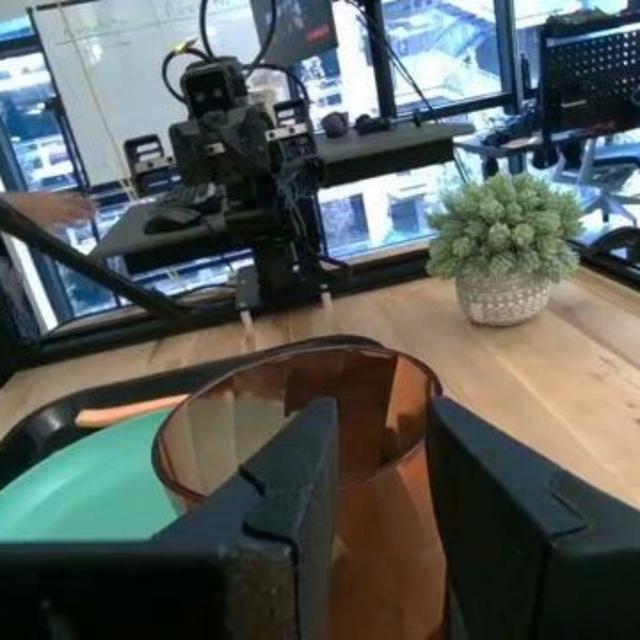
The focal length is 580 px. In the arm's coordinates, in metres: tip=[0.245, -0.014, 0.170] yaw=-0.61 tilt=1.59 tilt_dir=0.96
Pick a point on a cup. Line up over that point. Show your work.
Cup: pixel (235, 447)
Spot straight below the gripper: below the picture
Offset right in the picture: about -0.053 m
Offset up in the picture: about 0.076 m
Picture right, in the arm's axes = (cos(yaw), sin(yaw)) = (cos(-0.61), sin(-0.61)) = (0.820, -0.573)
Picture up, in the arm's axes = (-sin(yaw), cos(yaw)) = (0.573, 0.820)
Move = offset right * picture right + offset up * picture up = -0.053 * (0.820, -0.573) + 0.076 * (0.573, 0.820) = (0.000, 0.093) m
New position = tip + move = (0.245, -0.014) + (0.000, 0.093) = (0.245, 0.079) m
Length of the move = sqrt(0.000^2 + 0.093^2) = 0.093 m
Lined up before the move (within 0.02 m)? 0.093 >= 0.02, so no
